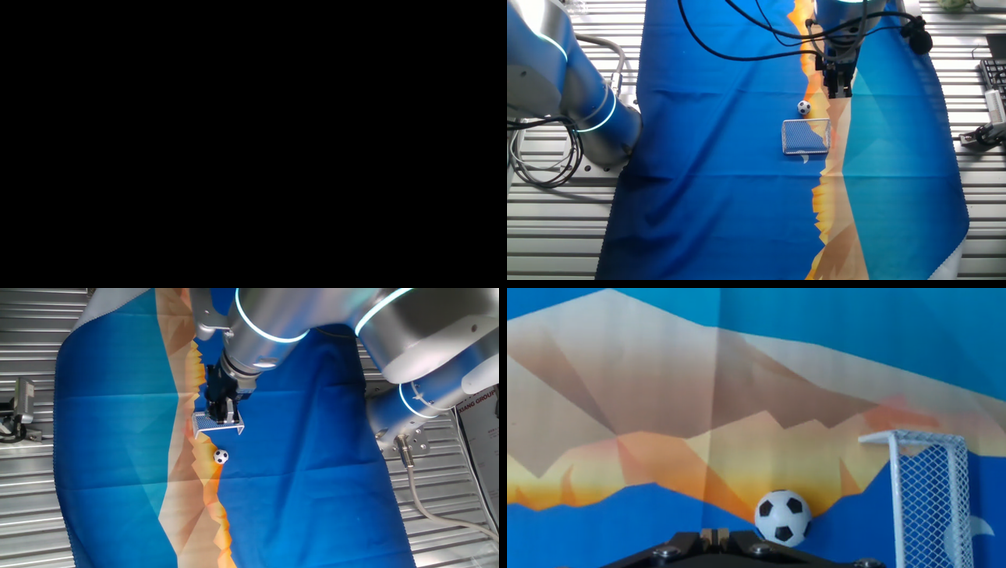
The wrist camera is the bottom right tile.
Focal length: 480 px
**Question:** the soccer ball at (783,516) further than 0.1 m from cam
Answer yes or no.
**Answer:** Yes.

